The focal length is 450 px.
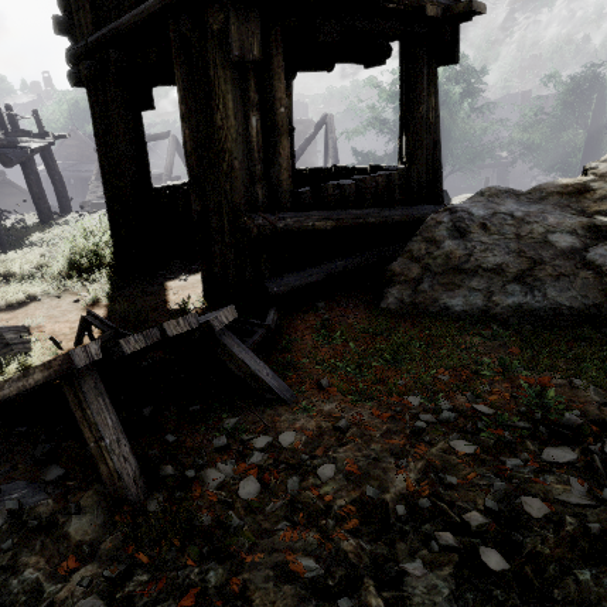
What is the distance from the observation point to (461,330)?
4.06 m

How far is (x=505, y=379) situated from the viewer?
129 inches

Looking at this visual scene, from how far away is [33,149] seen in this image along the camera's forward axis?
11.1m

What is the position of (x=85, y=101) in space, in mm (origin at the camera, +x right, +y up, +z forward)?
(-26765, 24370, 55052)

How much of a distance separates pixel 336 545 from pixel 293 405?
1.17 meters

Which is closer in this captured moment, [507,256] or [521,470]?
[521,470]

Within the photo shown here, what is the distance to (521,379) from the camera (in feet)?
10.4

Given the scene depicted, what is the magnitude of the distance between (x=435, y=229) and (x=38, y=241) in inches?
355

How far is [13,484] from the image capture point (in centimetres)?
242

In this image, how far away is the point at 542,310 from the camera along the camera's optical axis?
4164 mm

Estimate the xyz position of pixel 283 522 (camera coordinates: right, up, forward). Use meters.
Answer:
(-0.10, -1.07, 2.11)

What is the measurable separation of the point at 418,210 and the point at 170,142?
24.1 m

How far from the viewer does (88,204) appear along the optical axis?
80.8 ft

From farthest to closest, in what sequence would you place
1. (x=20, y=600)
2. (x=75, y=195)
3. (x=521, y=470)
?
1. (x=75, y=195)
2. (x=521, y=470)
3. (x=20, y=600)

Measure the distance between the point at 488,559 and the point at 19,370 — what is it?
3664 millimetres

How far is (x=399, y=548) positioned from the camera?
198 cm

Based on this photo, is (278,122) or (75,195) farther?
(75,195)

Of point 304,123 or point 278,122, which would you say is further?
point 304,123

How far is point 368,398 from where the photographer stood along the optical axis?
122 inches

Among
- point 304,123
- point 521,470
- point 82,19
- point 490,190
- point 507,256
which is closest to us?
point 521,470

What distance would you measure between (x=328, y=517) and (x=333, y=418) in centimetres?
82

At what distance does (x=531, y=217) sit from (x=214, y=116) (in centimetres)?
320

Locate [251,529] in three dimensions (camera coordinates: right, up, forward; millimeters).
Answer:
(-259, -1103, 2085)
